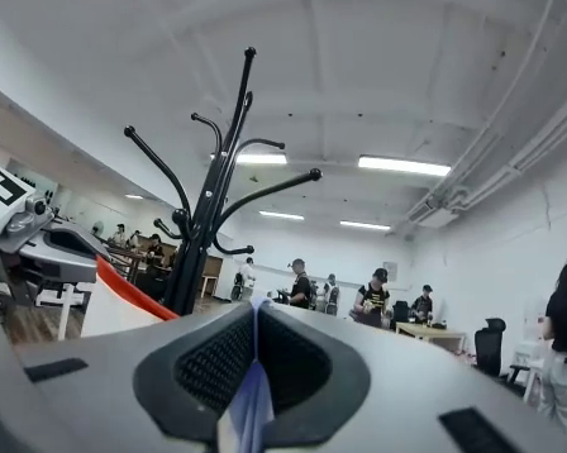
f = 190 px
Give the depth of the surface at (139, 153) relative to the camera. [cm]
Somewhere near 263.1 cm.
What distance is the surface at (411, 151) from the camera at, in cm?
280.7 cm or so.
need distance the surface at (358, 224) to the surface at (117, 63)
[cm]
Close to 549.7 cm.
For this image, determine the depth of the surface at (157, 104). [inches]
I'd say 99.6 in.
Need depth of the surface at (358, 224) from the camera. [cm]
Approximately 447.7 cm.
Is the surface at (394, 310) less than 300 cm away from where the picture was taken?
No
